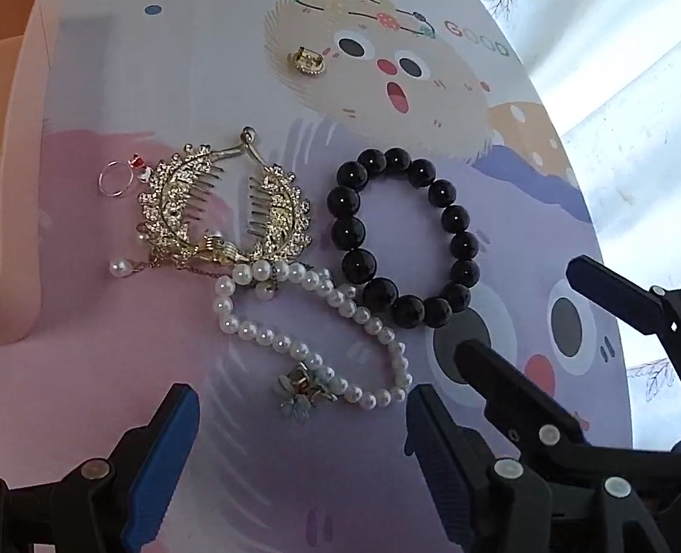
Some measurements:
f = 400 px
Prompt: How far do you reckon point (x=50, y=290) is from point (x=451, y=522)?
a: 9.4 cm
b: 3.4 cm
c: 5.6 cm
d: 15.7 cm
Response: d

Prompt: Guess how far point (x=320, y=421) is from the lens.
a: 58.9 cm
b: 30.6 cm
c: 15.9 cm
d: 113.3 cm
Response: c

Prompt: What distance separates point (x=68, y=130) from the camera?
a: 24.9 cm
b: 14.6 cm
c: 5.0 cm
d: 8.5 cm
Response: b

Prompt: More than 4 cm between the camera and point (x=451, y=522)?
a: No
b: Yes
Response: b

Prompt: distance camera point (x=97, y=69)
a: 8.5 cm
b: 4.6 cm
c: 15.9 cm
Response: c

